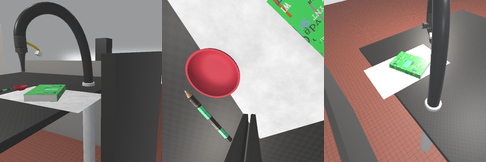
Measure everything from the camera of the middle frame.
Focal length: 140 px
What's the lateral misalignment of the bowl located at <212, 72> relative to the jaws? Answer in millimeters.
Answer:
72 to the left
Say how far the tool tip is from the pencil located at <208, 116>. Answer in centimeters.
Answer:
18.1
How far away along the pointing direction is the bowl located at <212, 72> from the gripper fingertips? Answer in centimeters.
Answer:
11.9
